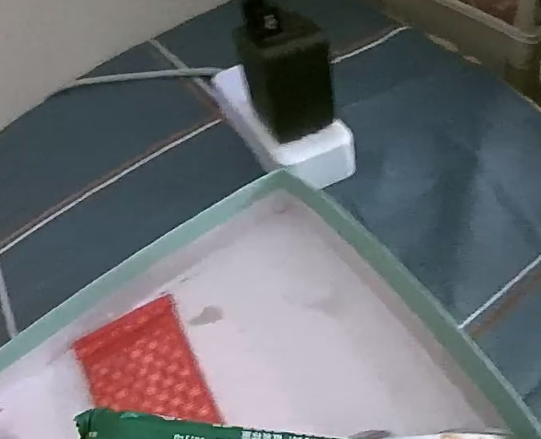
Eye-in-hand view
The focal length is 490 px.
### Where along the depth axis is the black charger, counting from the camera? In centimetres, please.
Approximately 25.8 cm.

